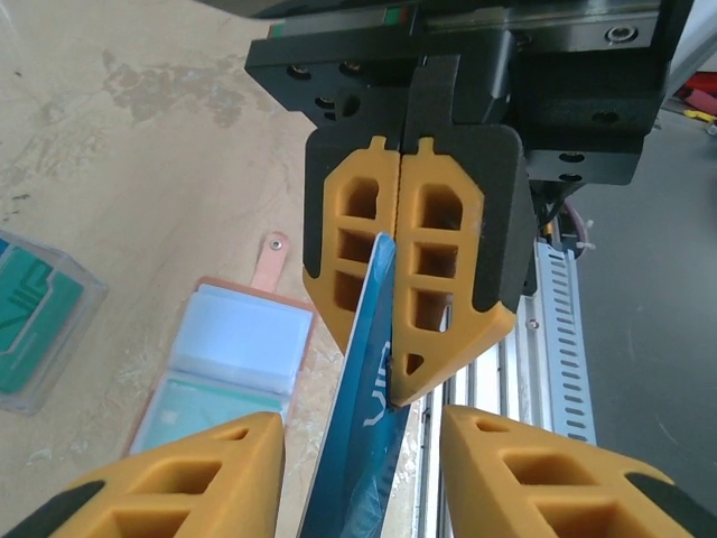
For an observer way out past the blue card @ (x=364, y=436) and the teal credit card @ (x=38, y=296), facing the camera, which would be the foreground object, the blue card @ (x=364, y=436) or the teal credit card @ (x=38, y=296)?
the teal credit card
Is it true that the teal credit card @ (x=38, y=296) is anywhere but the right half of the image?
yes
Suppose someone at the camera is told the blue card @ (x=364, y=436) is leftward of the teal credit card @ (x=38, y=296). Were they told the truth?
no
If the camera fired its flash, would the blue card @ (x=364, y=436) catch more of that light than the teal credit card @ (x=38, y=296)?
yes
